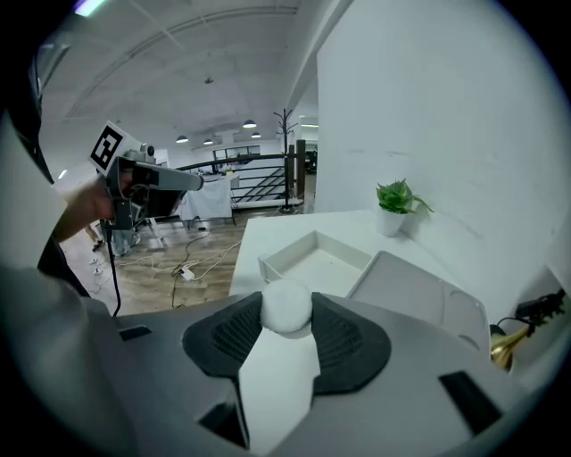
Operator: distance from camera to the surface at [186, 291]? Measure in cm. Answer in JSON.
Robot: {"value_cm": 104.5}
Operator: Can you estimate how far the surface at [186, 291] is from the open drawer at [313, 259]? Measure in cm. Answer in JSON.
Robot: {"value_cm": 136.7}
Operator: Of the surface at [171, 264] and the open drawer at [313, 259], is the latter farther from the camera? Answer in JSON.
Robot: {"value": false}
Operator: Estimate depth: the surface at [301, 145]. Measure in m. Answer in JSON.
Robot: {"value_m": 2.315}
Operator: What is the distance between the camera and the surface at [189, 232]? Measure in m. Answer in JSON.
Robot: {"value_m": 2.000}
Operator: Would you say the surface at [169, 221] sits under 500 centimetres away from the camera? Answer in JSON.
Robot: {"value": true}
